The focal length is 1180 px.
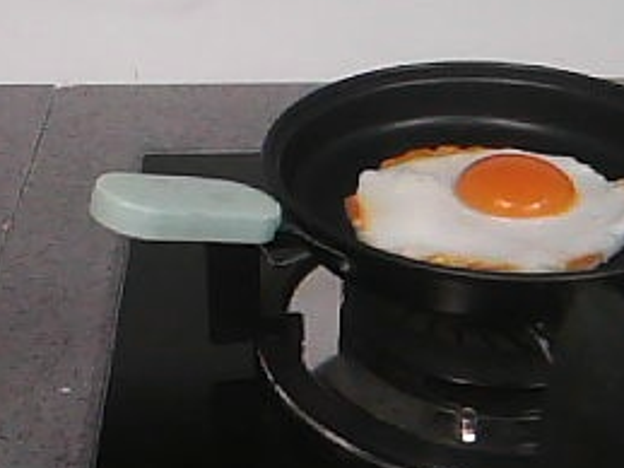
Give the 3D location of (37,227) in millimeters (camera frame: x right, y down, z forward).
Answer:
(-135, -2, 572)

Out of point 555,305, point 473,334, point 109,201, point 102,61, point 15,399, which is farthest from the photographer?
point 102,61

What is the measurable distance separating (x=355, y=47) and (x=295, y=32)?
38 millimetres

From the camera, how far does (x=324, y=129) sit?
1.596ft

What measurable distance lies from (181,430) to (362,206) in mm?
106

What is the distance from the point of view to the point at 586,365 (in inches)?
4.31

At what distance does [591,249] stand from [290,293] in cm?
12.5

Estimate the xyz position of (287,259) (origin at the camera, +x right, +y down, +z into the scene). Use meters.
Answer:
(-0.009, 0.009, 0.437)

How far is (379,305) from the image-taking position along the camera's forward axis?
1.474ft

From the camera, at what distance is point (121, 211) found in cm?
35.0

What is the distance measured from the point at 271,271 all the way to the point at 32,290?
117 mm

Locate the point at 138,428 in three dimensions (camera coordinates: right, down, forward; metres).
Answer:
(-0.065, 0.072, 0.442)

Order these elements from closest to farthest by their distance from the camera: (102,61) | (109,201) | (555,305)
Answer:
(109,201) → (555,305) → (102,61)

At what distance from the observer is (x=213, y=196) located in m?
0.374

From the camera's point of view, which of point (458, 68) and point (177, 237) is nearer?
point (177, 237)

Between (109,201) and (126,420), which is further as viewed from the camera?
(126,420)

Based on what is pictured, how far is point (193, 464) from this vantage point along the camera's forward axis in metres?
0.426

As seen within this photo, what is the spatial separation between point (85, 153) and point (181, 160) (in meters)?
0.055

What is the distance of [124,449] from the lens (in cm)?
43.1

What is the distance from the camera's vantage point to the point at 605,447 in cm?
10.5

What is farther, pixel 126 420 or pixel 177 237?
pixel 126 420

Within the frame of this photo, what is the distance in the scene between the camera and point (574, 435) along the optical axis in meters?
0.111

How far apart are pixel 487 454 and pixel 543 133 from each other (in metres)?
0.151
